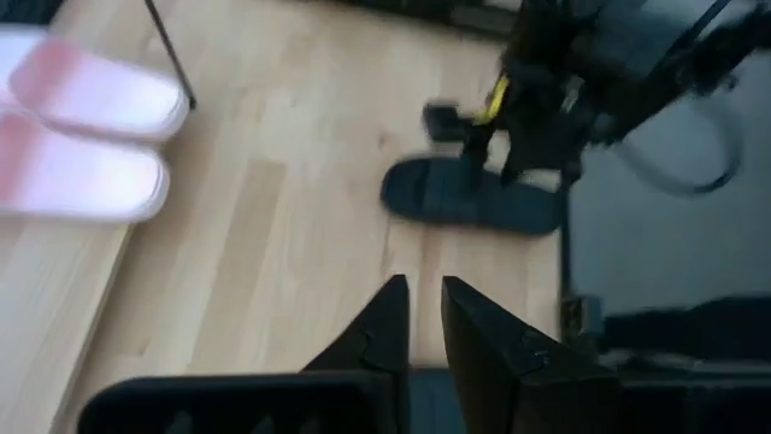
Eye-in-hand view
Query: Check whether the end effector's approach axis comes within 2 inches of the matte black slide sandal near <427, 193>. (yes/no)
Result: no
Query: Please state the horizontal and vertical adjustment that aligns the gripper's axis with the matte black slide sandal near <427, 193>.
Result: right 1.3 inches / down 2.9 inches
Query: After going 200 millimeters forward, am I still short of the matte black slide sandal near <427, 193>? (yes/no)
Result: yes
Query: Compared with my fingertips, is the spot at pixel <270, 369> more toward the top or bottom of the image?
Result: bottom
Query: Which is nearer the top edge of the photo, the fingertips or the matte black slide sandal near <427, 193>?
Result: the matte black slide sandal near <427, 193>
